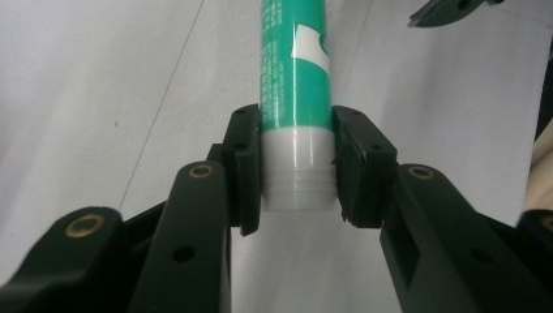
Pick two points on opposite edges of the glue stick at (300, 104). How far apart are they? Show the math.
Actual size ≈ 2.0 cm
Endpoints: (261, 105), (330, 104)
Apparent size = √((330 - 261)² + (105 - 104)²) = 69 px
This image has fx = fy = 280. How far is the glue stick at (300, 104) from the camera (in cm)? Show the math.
Depth = focal length × actual size / apparent size = 280 × 2.0 / 69 = 8.1 cm
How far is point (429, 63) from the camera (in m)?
0.160
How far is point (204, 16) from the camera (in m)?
0.159
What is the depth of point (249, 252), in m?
0.141
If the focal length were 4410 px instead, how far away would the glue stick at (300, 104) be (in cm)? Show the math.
Depth = focal length × actual size / apparent size = 4410 × 2.0 / 69 = 127.8 cm
